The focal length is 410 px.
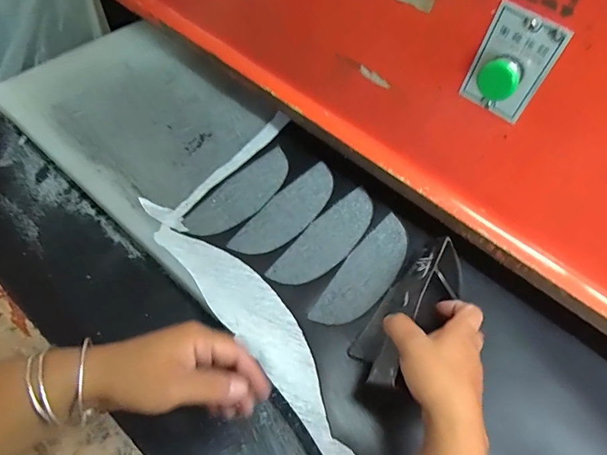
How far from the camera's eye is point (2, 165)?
559 mm

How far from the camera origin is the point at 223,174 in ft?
1.830

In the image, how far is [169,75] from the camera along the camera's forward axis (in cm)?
63.3

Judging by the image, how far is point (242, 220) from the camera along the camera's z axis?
52.5cm

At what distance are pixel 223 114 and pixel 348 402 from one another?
0.432 m

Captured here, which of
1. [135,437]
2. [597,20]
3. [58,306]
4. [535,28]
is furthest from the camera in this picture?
[58,306]

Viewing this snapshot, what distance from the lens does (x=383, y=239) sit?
52.6cm

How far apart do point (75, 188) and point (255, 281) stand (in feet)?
0.934

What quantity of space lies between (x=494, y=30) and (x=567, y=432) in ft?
1.331

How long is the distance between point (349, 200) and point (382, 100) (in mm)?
489

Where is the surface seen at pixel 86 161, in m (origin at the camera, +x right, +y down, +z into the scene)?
(-0.284, -0.087, 0.552)

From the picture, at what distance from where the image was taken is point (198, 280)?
478mm

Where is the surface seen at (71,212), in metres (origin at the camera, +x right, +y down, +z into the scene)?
(-0.298, -0.020, 0.542)

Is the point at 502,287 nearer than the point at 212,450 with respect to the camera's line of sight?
No

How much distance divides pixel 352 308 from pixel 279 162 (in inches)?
9.03

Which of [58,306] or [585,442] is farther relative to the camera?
[58,306]

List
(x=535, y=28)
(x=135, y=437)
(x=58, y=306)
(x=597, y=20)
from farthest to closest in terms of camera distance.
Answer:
(x=58, y=306)
(x=135, y=437)
(x=535, y=28)
(x=597, y=20)

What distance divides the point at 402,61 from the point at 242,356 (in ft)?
2.408

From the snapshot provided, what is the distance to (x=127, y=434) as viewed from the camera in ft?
1.314

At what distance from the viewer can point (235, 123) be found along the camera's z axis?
2.011ft

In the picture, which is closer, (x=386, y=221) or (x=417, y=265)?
(x=417, y=265)

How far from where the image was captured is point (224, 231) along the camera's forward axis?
51.5cm

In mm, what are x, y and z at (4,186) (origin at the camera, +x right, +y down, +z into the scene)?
(-384, -53, 545)
